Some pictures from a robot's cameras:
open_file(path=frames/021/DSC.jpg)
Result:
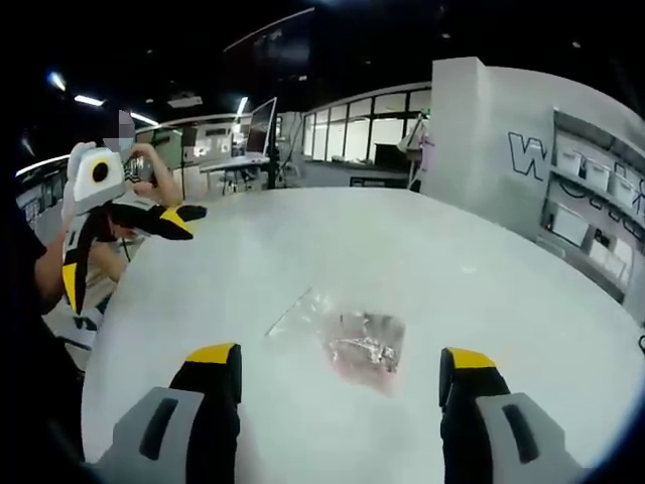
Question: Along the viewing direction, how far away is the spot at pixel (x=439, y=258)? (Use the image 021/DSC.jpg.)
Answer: 374 millimetres

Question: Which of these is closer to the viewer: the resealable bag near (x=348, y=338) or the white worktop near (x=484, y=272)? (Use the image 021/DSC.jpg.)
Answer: The resealable bag

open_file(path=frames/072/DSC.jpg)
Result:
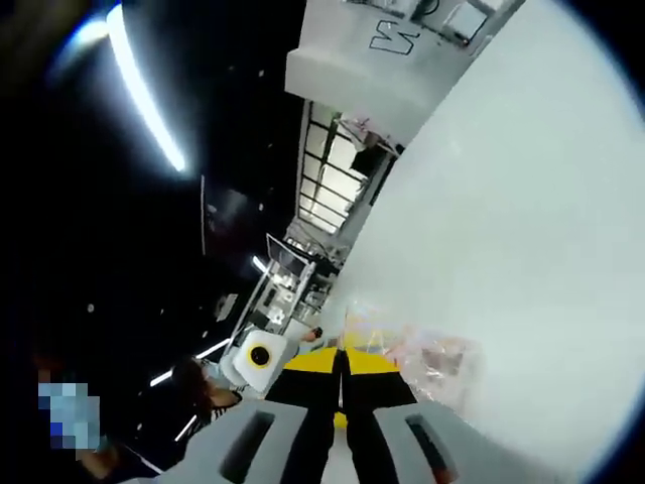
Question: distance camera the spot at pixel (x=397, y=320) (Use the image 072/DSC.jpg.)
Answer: 261 millimetres

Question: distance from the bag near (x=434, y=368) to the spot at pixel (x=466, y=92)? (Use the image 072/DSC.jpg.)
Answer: 712 millimetres

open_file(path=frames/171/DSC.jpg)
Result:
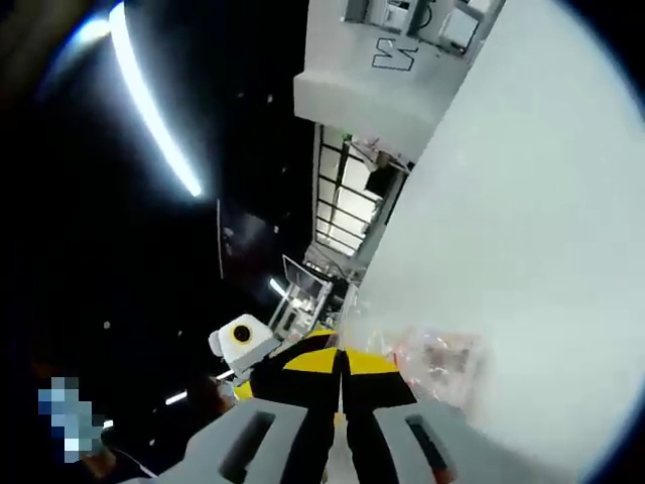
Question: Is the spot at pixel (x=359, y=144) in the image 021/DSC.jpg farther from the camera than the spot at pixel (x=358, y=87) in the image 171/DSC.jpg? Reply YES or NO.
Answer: YES

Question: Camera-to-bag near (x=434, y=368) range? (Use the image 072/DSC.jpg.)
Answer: 147 millimetres

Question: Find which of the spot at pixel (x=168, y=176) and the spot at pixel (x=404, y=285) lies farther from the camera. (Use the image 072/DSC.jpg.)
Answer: The spot at pixel (x=168, y=176)

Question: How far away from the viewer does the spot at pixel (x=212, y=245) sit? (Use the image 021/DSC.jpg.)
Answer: 337 millimetres

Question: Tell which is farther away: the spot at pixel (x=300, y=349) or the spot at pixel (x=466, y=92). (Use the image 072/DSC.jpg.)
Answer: The spot at pixel (x=466, y=92)

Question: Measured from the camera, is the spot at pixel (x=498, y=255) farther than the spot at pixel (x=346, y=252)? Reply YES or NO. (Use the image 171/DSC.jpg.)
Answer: NO

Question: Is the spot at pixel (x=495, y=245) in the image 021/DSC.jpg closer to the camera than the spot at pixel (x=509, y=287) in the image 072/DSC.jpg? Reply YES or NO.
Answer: NO

